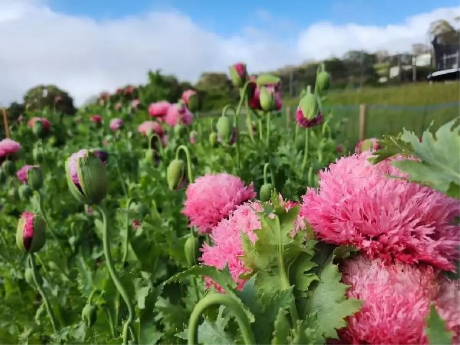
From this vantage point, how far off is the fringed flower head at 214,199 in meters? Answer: 0.790
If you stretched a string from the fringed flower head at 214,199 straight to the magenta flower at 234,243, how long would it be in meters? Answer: 0.242
